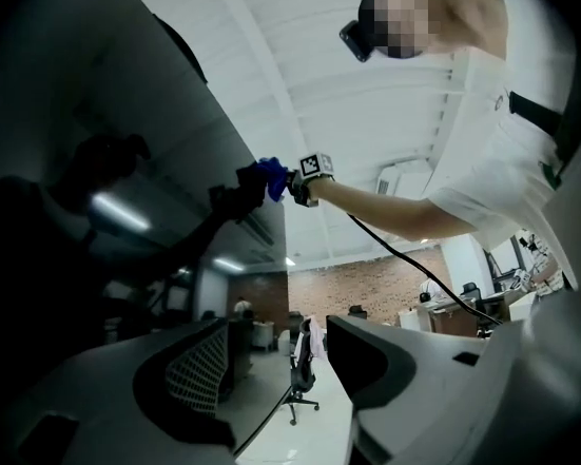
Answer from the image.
1. which is nearer, pixel x=394, y=283 or pixel x=359, y=177
pixel x=359, y=177
2. Find the depth of pixel x=271, y=109. In m, please. Leave out the unit.
1.24
3. Let me know the depth of pixel x=372, y=244. In m, please. Leave out the unit.
3.78
4. Let me know the depth of pixel x=368, y=163. In m, please. Leave out the unit.
1.81
5. For this image, determine the depth of pixel x=350, y=228. In m, please. Leave out the unit.
3.15
6. So how far away from us is pixel x=310, y=179 in this picture in m? Leave out the unit.
0.43
